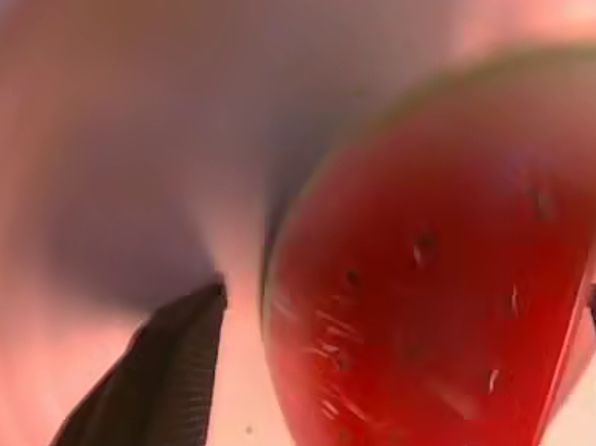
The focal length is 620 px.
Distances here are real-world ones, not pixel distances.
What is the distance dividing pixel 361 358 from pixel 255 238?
32 millimetres

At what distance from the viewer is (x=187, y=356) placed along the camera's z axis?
3.97 inches

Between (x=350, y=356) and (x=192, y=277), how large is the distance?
0.113 ft

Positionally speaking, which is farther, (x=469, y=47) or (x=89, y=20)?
(x=469, y=47)

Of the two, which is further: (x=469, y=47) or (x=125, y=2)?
(x=469, y=47)

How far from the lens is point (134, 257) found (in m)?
0.113

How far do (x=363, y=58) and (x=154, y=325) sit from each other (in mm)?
62

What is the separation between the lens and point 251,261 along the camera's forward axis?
126mm

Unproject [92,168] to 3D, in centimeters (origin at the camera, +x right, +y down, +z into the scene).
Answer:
(-3.3, -0.9, 10.3)

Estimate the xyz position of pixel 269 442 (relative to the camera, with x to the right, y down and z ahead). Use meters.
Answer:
(-0.007, 0.055, 0.151)

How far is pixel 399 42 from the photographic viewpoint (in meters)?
0.119

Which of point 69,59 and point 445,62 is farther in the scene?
point 445,62

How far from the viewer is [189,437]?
9.9 centimetres

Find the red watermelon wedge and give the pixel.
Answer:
(442,362)

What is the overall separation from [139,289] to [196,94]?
3.8 centimetres

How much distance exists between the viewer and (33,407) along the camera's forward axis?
0.115 meters

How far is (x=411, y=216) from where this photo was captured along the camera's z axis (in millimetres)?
111

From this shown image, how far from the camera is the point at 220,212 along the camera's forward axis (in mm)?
118

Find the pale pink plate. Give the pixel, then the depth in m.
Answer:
(52, 210), 0.102 m
